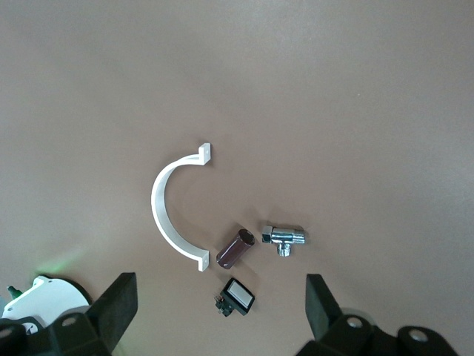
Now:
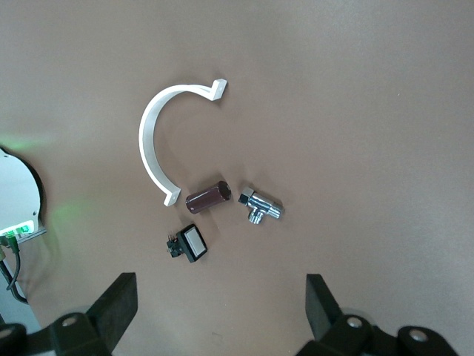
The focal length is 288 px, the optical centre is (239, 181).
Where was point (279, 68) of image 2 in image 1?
[249, 115]
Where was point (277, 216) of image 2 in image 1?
[303, 242]
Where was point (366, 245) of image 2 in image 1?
[396, 235]
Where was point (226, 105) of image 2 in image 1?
[217, 163]
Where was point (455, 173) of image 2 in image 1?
[443, 139]
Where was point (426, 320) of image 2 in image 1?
out of view
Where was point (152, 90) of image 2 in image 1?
[152, 176]
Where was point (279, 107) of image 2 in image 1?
[263, 146]
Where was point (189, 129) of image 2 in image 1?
[195, 195]
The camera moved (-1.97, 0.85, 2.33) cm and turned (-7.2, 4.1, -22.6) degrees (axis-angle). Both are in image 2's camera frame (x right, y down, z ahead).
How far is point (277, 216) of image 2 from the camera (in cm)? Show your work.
Match in image 1: (303, 242)
Lens distortion: small
Corrected for the turn = (303, 242) rotated by (7.2, -4.1, 22.6) degrees = (261, 221)
Shift in x = 261 - 277 = -16 px
Pixels from centre = 261 - 239 = 22 px
Depth = (focal length * move right - pixels from centre * move ahead) / shift = (288 * (-1.97) - 22 * 2.33) / (-16) = (-567.36 - 51.26) / (-16) = -618.62 / (-16) = 38.7 cm
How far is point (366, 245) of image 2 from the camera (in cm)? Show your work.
Match in image 1: (396, 235)
Lens distortion: small
Corrected for the turn = (396, 235) rotated by (7.2, -4.1, 22.6) degrees = (343, 247)
Shift in x = 343 - 366 = -23 px
Pixels from centre = 343 - 239 = 104 px
Depth = (focal length * move right - pixels from centre * move ahead) / shift = (288 * (-1.97) - 104 * 2.33) / (-23) = (-567.36 - 242.32) / (-23) = -809.68 / (-23) = 35.2 cm
